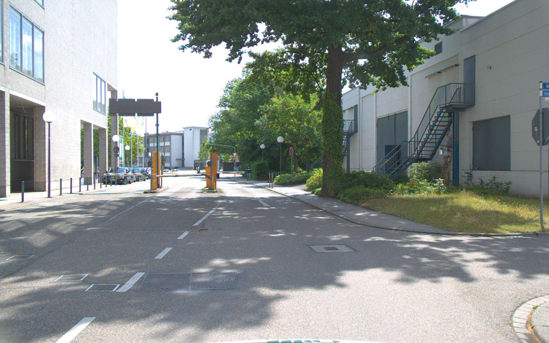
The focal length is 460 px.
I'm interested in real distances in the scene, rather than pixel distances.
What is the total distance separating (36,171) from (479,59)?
2469 centimetres

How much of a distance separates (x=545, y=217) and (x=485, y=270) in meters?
6.12

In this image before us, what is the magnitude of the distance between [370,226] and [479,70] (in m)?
13.8

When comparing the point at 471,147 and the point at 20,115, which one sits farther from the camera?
the point at 20,115

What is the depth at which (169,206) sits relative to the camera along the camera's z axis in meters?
16.8

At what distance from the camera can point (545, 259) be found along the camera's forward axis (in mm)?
7518

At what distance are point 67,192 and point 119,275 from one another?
22296 mm

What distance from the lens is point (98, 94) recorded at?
39.8 metres

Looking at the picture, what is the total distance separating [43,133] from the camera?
2706cm

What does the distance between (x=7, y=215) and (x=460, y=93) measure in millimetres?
20750

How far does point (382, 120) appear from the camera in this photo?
34329mm

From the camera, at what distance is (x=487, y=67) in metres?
21.2

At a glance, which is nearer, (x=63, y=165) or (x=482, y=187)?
(x=482, y=187)

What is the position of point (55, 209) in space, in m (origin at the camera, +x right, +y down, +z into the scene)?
(-7.88, 1.36, 16.30)

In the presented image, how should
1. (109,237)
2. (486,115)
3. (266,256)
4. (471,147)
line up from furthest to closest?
(471,147) → (486,115) → (109,237) → (266,256)

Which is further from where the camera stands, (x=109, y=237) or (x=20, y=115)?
(x=20, y=115)

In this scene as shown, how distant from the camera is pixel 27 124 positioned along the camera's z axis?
106ft

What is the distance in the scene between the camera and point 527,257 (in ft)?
25.3

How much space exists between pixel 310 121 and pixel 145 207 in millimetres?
27613

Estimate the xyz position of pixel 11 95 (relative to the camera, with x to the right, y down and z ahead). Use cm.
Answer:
(-1300, -339, 2239)

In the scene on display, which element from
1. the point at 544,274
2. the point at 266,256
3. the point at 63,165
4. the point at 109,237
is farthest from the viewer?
the point at 63,165

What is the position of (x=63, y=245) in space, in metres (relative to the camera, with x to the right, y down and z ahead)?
(-4.06, 1.37, 8.70)

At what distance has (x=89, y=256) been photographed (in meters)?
7.77
